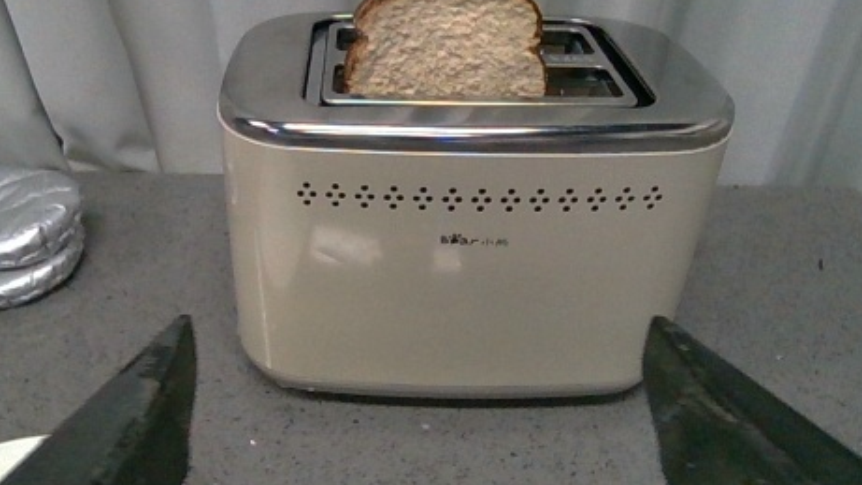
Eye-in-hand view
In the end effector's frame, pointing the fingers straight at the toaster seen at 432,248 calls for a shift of 33mm right and 142mm down.
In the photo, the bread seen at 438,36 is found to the right of the gripper.
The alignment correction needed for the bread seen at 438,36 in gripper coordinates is 36mm right and 56mm down.
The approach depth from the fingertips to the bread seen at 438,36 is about 268mm.
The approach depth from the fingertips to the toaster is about 214mm.
